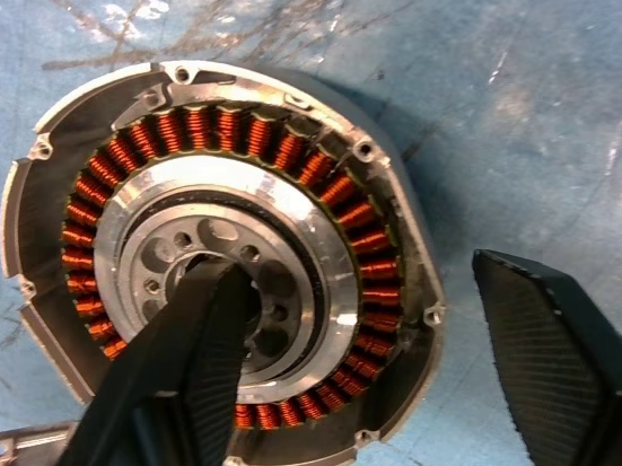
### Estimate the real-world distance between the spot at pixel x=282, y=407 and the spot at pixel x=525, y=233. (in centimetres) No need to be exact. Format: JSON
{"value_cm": 8}

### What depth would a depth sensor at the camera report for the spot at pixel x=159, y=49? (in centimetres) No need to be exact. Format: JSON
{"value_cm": 10}

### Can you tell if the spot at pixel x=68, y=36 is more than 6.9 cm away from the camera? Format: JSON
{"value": true}

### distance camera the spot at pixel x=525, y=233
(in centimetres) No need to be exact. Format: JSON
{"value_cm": 10}

